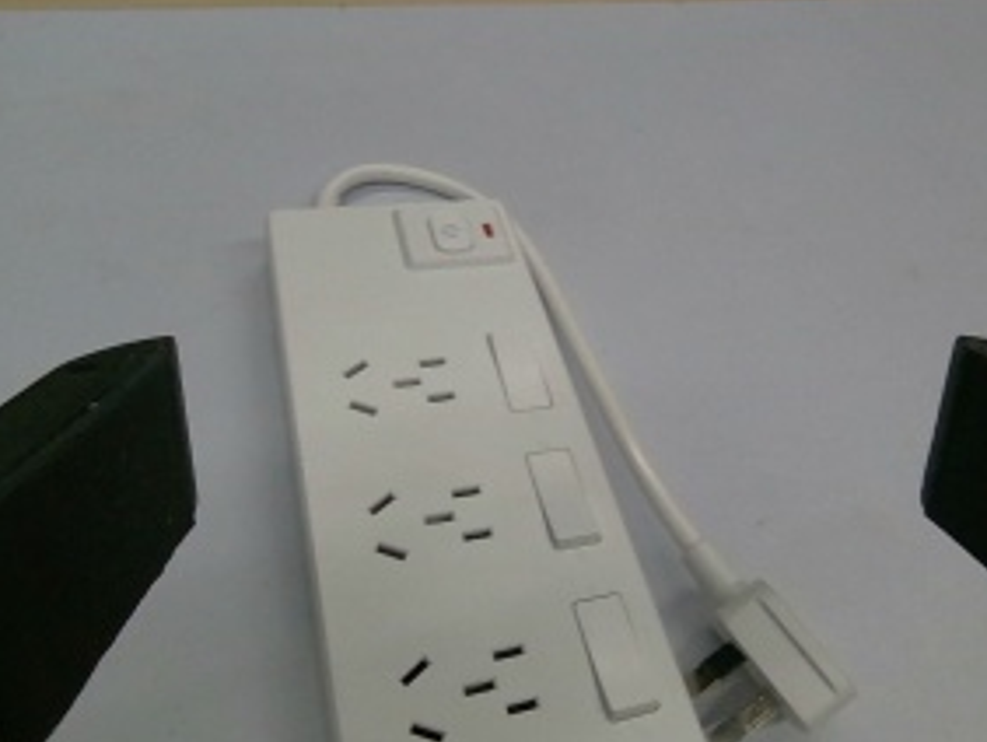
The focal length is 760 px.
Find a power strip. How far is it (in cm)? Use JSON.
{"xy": [505, 677], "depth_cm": 18.3}
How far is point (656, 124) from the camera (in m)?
0.370
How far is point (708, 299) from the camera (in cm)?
30.7
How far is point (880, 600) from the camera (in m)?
0.244
